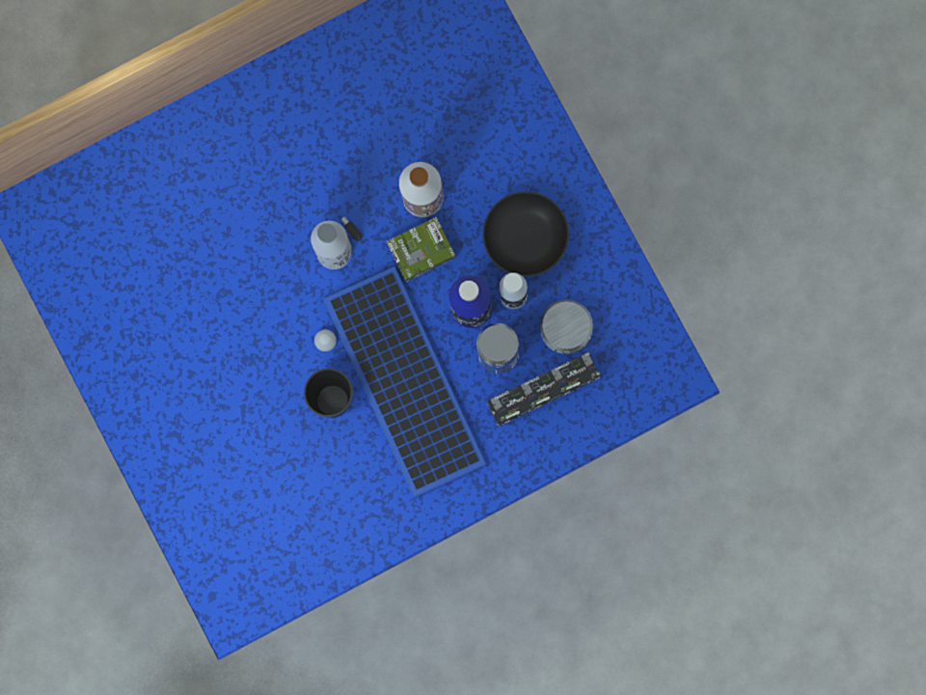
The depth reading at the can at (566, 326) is 5.07 m.
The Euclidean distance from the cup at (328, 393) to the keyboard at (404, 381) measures 0.13 m.
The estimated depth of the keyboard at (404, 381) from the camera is 5.09 m.
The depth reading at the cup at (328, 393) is 5.10 m.
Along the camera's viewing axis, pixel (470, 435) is 5.07 m out.
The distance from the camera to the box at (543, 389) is 5.05 m.
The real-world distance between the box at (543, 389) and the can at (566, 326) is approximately 0.11 m.
